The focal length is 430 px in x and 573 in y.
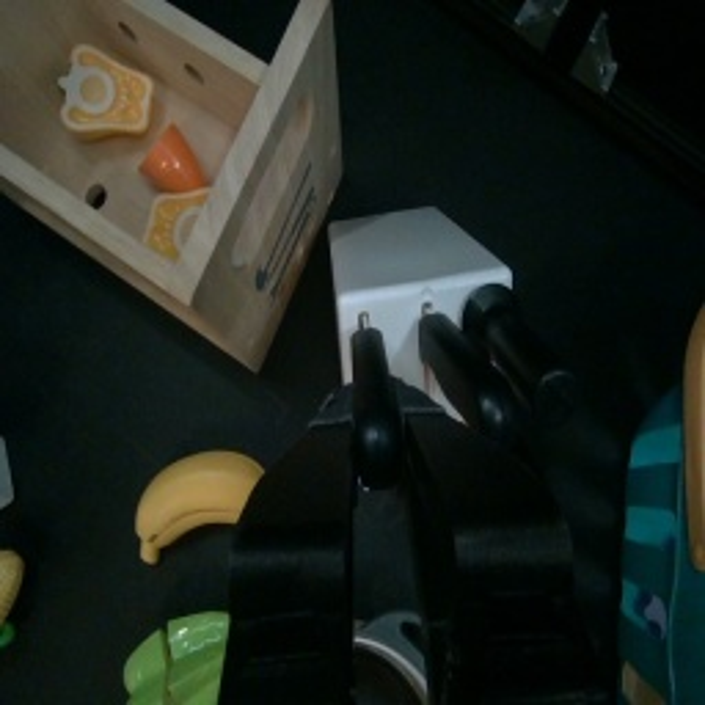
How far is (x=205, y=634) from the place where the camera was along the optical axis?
255 mm

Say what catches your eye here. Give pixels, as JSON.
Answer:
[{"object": "wooden crate", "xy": [246, 196]}, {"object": "cleaver", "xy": [370, 353]}, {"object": "white knife block", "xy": [419, 285]}]

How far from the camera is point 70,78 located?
0.296 meters

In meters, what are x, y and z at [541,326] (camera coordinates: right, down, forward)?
(0.131, -0.013, 0.302)

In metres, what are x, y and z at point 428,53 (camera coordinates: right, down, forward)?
(0.057, -0.172, 0.333)

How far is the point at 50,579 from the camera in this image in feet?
0.937

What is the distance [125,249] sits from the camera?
0.793ft

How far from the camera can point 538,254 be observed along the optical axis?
0.309 meters

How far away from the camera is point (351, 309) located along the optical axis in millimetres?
191

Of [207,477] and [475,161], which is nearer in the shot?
[207,477]

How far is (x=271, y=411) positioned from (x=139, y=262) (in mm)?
110

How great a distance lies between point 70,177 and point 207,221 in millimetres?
200

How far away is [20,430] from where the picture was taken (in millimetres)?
301

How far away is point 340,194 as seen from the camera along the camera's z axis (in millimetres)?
317

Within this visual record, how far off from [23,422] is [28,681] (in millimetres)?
126

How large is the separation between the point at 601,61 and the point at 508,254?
0.124m
